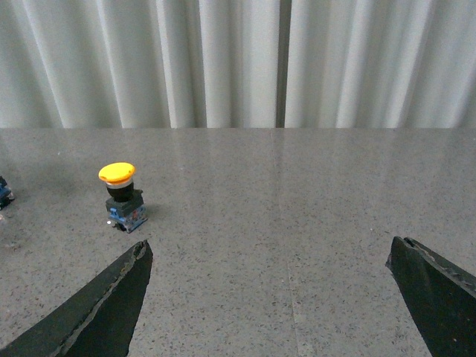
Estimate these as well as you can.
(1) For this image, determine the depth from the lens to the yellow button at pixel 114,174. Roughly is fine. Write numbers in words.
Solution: Thirteen inches
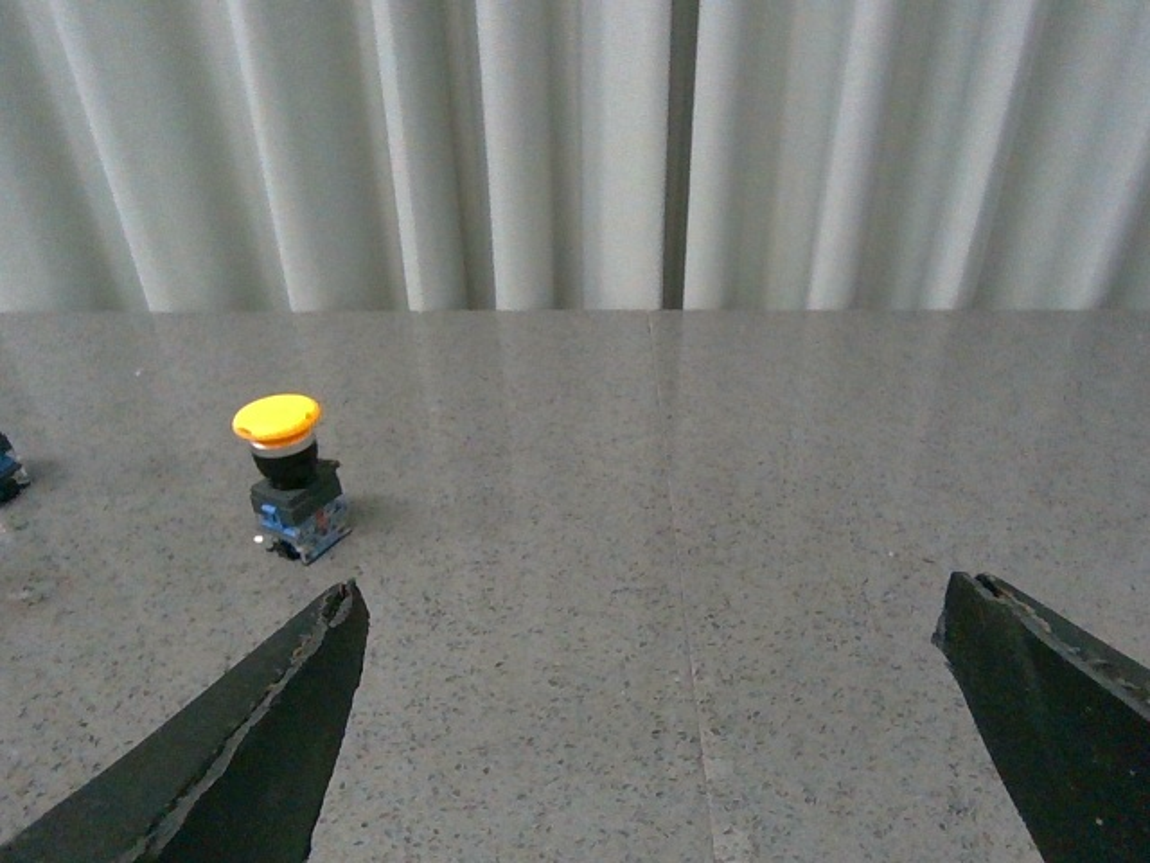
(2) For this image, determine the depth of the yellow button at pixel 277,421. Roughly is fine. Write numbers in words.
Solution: Thirteen inches
